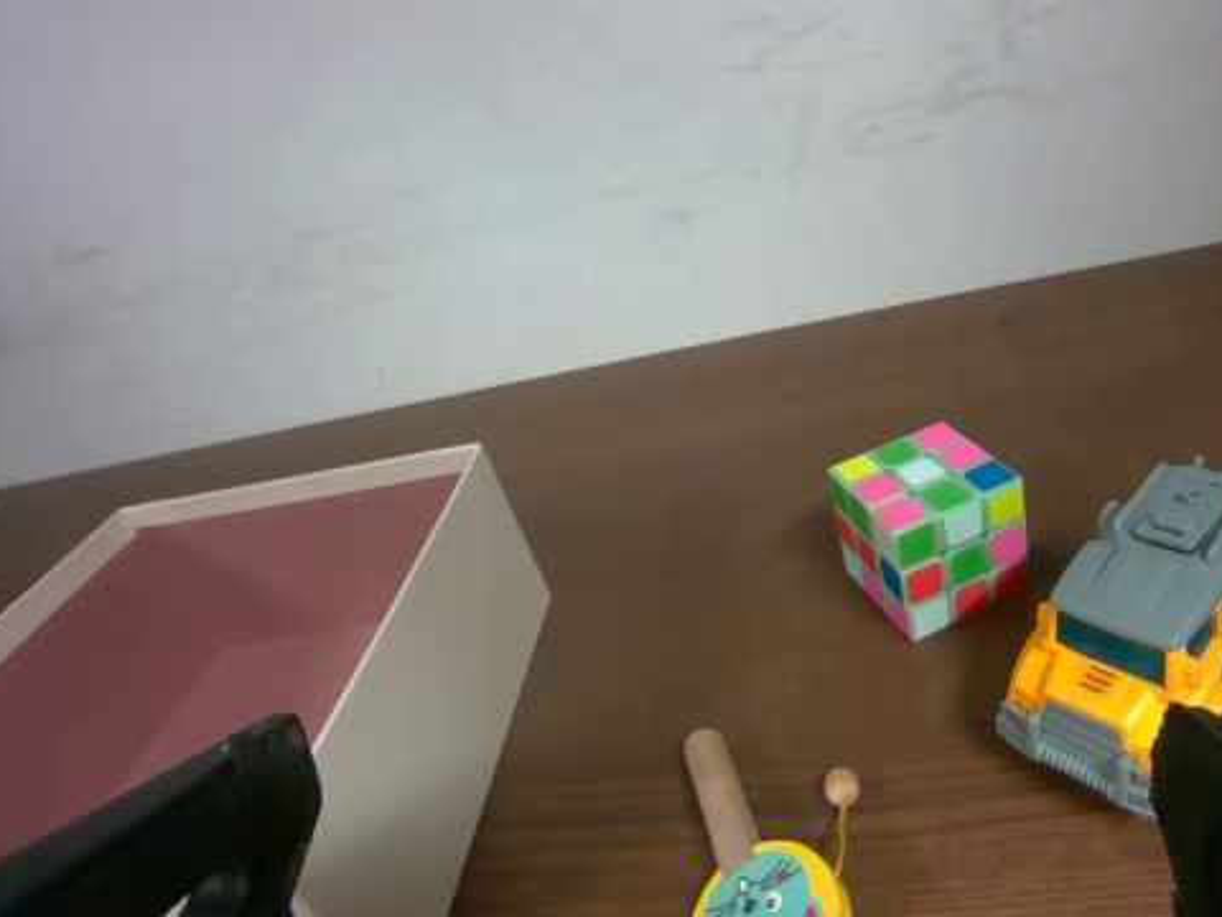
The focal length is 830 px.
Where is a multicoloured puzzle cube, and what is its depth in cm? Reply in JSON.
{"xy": [927, 495], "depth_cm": 31.3}
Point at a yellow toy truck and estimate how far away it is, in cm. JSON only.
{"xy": [1159, 635], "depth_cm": 22.4}
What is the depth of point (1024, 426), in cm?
43.8
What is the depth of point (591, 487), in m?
0.490
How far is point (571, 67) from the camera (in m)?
0.533
